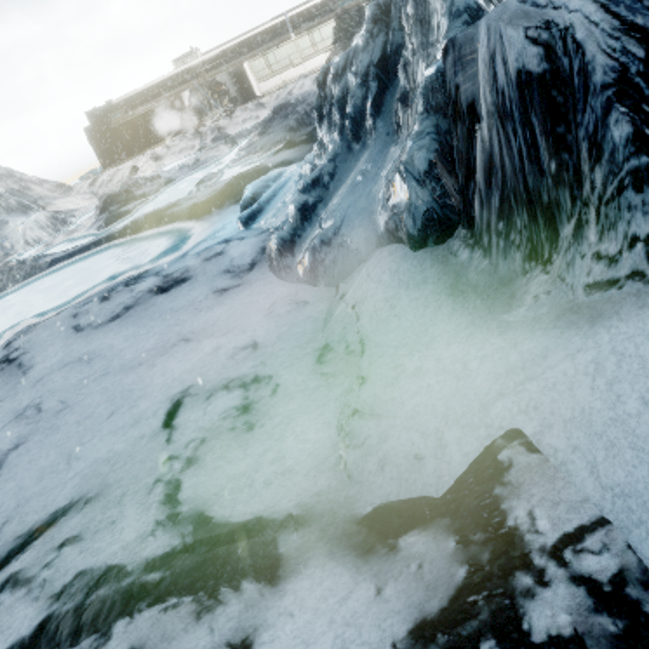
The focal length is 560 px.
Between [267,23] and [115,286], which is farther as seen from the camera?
[267,23]

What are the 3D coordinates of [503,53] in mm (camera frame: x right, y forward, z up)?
(1642, 5167, 2533)

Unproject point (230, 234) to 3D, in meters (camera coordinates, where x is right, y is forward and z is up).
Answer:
(-2.56, 14.60, 2.45)

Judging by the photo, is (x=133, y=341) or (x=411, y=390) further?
(x=133, y=341)

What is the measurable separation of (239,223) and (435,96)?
8.35 m

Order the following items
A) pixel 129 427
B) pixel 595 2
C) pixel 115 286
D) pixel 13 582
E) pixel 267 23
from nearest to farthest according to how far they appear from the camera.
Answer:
pixel 595 2 < pixel 13 582 < pixel 129 427 < pixel 115 286 < pixel 267 23

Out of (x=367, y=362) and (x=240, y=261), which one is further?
(x=240, y=261)

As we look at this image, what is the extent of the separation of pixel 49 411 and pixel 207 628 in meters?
6.37

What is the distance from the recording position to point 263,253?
39.2ft

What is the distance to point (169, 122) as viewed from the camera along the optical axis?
133 feet

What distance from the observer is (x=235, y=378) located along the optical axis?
786 centimetres

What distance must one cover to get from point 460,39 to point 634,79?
1.96 metres

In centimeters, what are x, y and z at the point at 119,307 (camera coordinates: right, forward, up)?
(-486, 1264, 41)

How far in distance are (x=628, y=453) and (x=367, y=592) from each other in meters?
1.93

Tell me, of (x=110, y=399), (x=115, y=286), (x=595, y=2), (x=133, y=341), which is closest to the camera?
(x=595, y=2)

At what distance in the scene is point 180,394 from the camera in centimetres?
814

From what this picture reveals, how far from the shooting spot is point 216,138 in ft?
115

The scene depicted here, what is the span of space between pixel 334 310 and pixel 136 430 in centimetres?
331

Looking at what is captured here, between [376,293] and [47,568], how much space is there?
502cm

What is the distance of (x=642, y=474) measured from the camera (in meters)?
3.85

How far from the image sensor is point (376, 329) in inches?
290

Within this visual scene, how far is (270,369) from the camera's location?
7754 mm

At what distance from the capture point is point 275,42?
38.3 m
